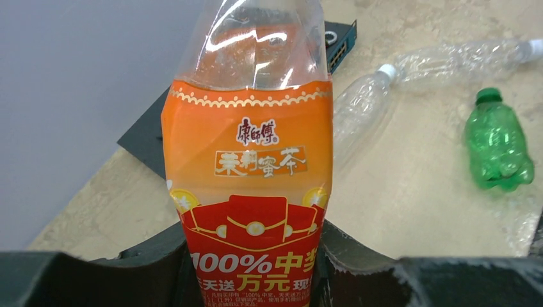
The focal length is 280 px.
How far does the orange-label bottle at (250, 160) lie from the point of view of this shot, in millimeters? 72
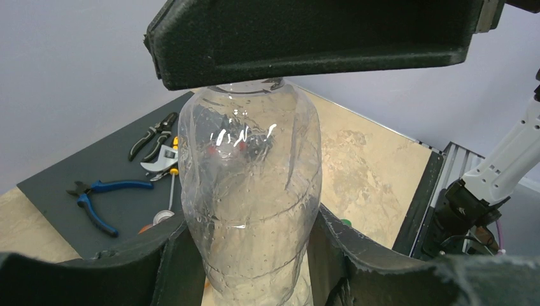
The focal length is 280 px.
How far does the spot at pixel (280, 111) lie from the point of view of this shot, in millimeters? 89
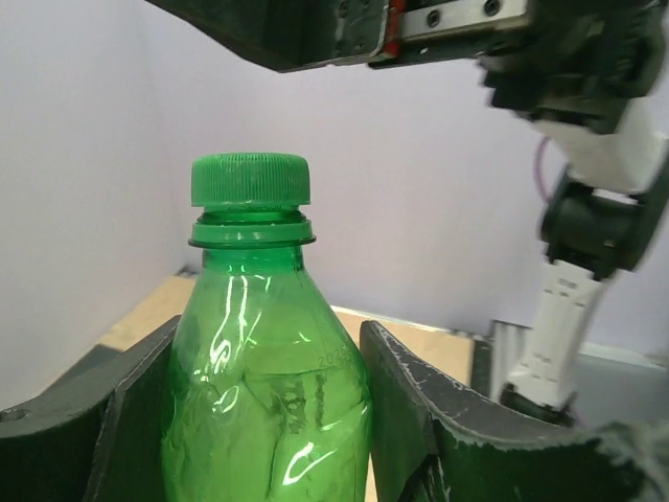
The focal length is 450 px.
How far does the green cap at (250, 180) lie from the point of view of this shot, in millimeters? 103
